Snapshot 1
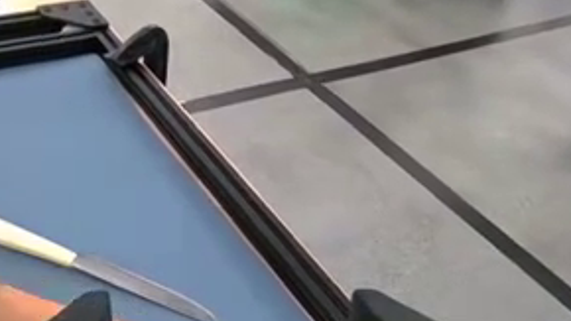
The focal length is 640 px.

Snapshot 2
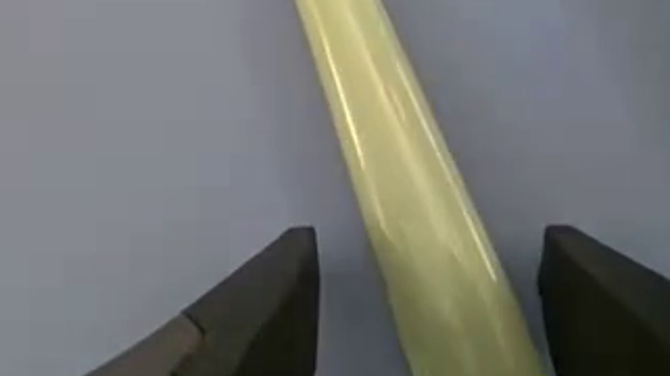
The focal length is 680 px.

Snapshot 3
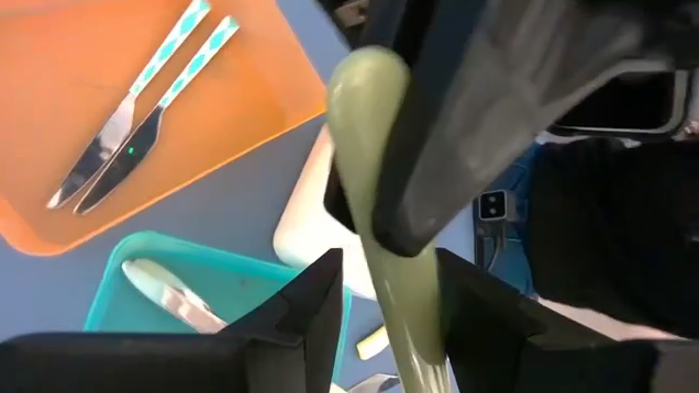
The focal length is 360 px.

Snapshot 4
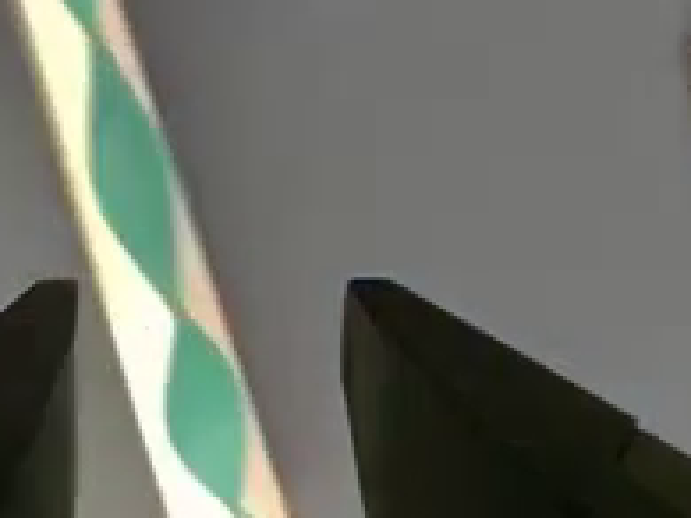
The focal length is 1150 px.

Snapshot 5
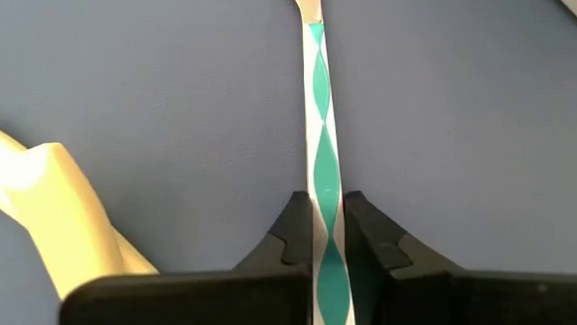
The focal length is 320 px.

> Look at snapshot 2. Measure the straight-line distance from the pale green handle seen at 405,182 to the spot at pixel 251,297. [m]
0.04 metres
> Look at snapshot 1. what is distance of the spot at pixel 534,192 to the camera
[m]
2.16 metres
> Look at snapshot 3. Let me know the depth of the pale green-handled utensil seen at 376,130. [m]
0.07 metres
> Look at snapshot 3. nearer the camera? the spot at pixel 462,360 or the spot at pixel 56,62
The spot at pixel 462,360
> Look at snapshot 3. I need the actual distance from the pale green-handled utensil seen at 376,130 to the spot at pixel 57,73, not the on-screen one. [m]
0.32 metres
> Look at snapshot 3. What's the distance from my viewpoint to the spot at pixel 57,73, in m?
0.28 metres
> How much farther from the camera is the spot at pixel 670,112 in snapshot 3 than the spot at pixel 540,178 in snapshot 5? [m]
0.03 metres
